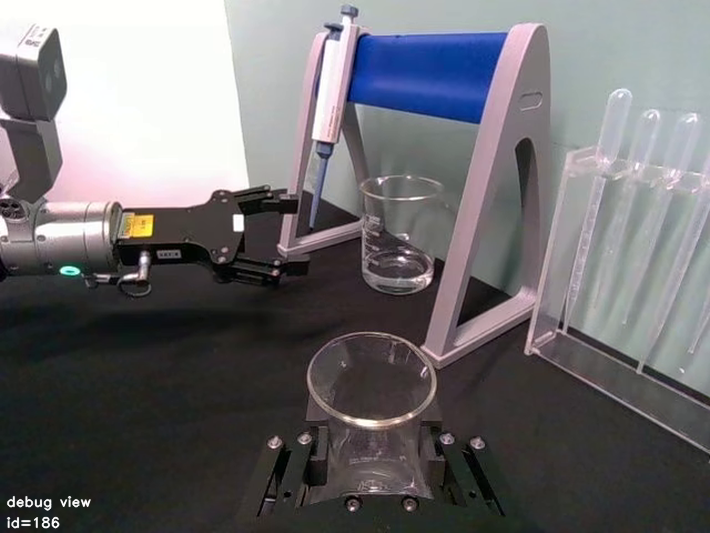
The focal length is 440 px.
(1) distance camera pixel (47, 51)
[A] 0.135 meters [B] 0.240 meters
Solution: B
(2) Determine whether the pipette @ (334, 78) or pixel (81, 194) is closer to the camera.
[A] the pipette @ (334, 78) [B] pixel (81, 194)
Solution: A
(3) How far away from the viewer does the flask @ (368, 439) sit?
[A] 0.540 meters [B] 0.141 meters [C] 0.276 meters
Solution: B
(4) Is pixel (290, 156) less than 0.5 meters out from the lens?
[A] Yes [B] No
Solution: B
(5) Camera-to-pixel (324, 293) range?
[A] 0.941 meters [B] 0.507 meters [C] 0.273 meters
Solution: B
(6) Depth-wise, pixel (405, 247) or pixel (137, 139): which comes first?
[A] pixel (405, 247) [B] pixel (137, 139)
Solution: A
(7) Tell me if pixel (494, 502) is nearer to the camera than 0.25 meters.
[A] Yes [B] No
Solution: A
